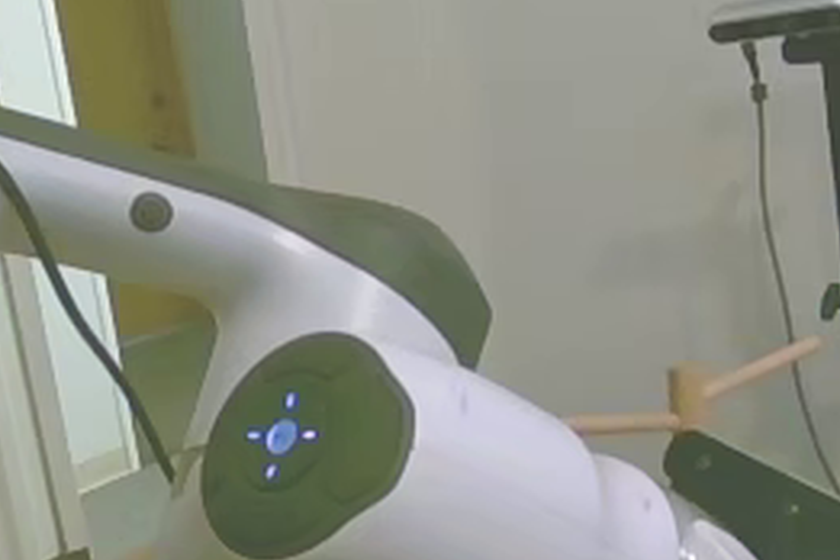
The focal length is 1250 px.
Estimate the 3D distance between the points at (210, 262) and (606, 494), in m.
0.163
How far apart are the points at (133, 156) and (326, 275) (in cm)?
7.8
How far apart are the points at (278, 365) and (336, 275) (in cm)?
8.9
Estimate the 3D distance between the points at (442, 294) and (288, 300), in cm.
5.6
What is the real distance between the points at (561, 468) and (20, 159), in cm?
20.0
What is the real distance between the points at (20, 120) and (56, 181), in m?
0.023
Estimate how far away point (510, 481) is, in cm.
34.7
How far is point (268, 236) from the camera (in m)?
0.444
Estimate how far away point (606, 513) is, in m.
0.377
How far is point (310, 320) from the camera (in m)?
0.439
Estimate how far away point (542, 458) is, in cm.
35.9
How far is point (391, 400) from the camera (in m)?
0.337
